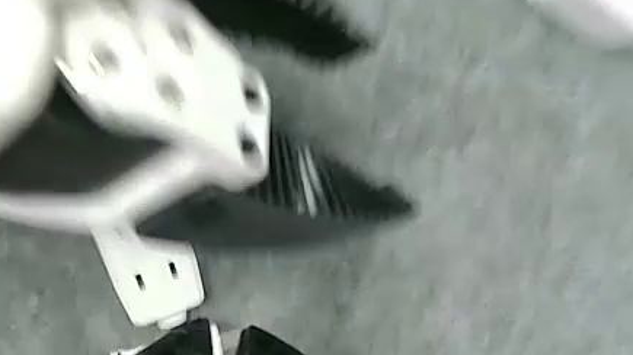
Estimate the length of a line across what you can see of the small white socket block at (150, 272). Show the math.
True size ≈ 3.2 cm
Edges: (113, 288), (194, 254)
Size in pixels = sqrt((194 - 113)^2 + (288 - 254)^2) = 88 px
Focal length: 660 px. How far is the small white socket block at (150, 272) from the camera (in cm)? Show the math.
Distance = focal length * true size / size in pixels = 660 * 3.2 / 88 = 24.0 cm
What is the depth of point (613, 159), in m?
0.304
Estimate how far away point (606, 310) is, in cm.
31.5
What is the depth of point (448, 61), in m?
0.275
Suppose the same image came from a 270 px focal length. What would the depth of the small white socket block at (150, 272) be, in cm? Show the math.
Distance = focal length * true size / size in pixels = 270 * 3.2 / 88 = 9.8 cm
